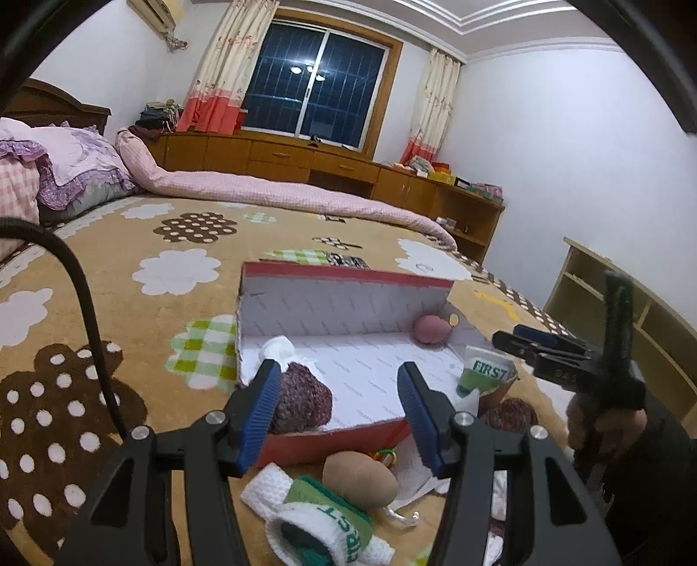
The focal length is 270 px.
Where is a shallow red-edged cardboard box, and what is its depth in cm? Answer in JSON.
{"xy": [349, 279], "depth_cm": 29.5}
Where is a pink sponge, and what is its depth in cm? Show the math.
Pixel: (429, 329)
Opposite edges: (423, 345), (438, 316)
Apparent span = sqrt((438 - 423)**2 + (345 - 316)**2) = 33 px
Physical span ~ 4.4 cm
Depth = focal length * physical span / apparent span = 270 * 4.4 / 33 = 36.0 cm
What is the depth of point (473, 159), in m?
1.996
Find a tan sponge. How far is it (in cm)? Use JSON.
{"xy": [360, 479], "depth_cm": 13.3}
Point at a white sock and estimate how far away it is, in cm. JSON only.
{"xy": [277, 348], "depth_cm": 22.9}
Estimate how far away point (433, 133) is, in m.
2.321
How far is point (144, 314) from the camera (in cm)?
27.5
